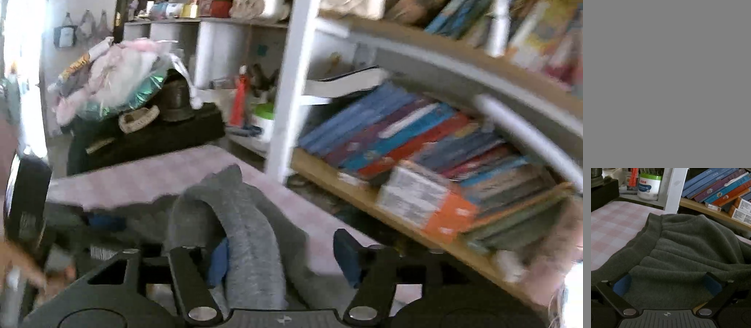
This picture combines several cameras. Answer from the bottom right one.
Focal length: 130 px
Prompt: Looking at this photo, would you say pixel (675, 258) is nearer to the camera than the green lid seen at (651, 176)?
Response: yes

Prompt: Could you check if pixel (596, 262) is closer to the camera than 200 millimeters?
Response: yes

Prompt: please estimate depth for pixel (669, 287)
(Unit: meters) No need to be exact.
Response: approx. 0.14 meters

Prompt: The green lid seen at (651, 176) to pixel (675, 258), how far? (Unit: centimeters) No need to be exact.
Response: approx. 36 centimeters

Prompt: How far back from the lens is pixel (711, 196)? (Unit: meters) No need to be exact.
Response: approx. 0.42 meters

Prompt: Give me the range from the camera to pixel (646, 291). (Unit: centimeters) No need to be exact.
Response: approx. 13 centimeters

